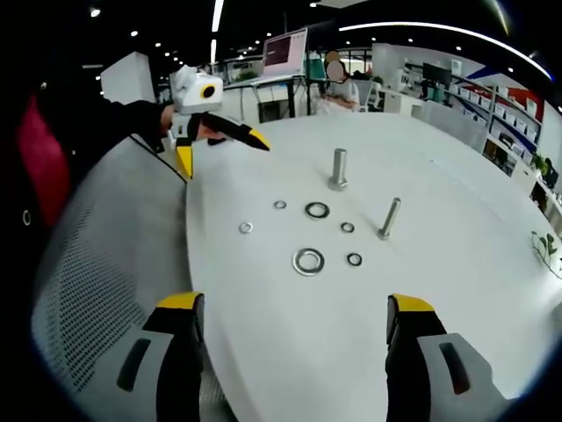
What is the distance between the camera and the spot at column 183, row 265?
21.4 centimeters
Range to the spot at column 219, row 227?
24.9 centimeters
Find the distance between the spot at column 385, row 269 and the camera.
18.4 centimeters
What's the range from the camera to the spot at column 279, row 343?
13.9 centimeters
